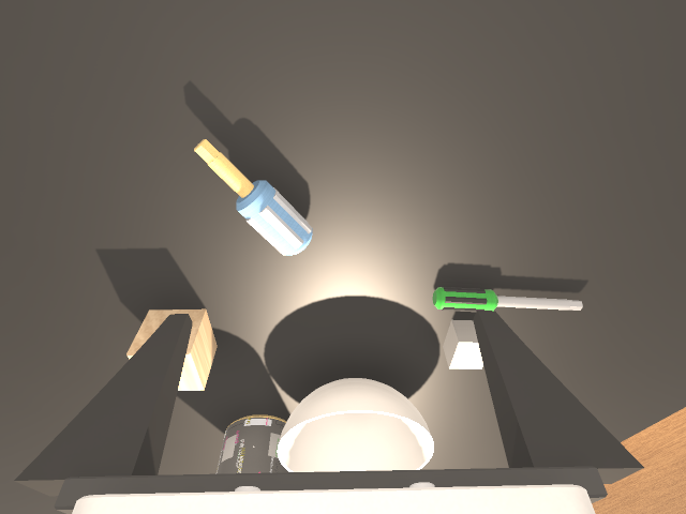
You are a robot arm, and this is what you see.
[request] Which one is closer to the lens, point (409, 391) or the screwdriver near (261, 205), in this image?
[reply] The screwdriver near (261, 205)
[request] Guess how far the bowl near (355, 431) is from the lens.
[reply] 0.388 meters
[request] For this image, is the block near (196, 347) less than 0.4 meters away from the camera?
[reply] Yep
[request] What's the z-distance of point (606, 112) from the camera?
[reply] 0.214 meters
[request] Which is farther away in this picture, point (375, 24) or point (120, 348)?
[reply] Point (120, 348)
